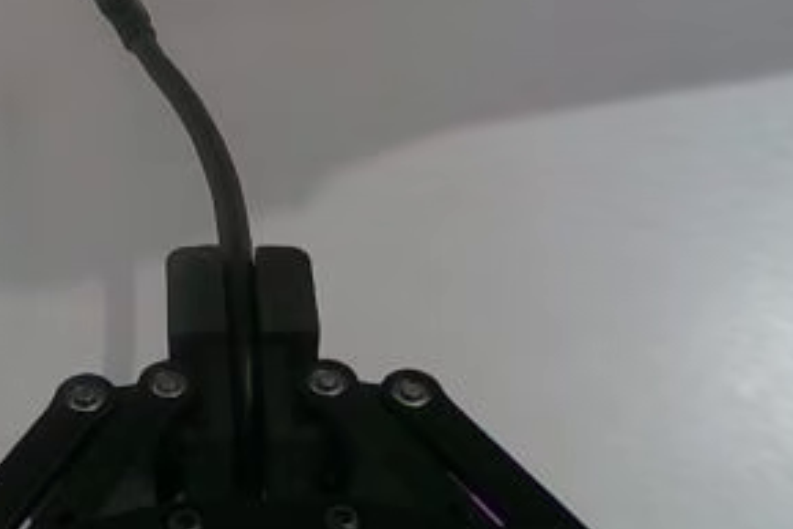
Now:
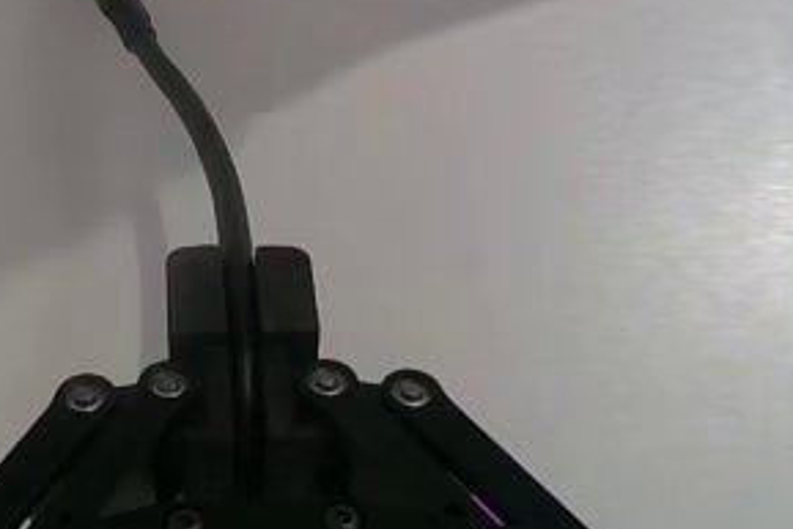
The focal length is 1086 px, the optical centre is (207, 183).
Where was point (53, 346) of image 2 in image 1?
hidden
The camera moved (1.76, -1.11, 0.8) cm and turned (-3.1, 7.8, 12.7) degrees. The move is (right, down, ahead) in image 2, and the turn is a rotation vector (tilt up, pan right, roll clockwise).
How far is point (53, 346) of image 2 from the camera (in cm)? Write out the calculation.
Same point in image 1: hidden, so can't triangulate
Depth by eye ≈ 19.7 cm
